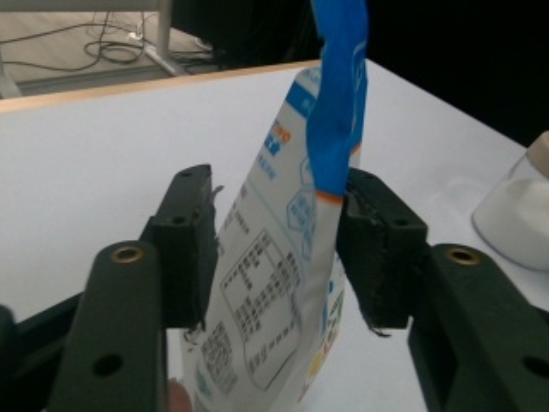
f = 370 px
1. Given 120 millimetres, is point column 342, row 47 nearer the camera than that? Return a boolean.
true
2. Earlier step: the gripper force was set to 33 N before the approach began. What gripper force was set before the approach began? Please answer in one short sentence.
The gripper force was set to 33 N.
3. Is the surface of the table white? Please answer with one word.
Yes
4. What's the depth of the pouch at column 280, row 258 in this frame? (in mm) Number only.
97
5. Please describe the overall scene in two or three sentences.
Two black gripper jaws hold a white and blue printed package over a white tabletop. A whitish container with a beige top is partly visible at the right edge. Dark cables lie on the floor beyond the table at the upper left.
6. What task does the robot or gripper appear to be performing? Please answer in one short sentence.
The gripper appears to be grasping a packaged item above a table.
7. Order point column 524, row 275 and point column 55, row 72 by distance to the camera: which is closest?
point column 524, row 275
